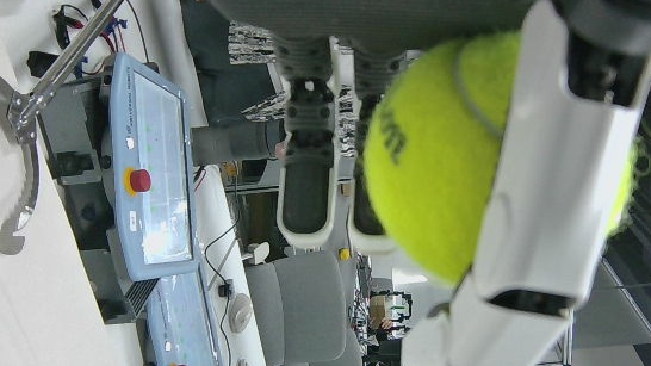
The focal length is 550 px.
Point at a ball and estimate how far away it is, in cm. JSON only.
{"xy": [435, 131], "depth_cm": 10.3}
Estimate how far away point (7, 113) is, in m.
0.517
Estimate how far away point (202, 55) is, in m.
1.236
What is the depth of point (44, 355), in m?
0.534
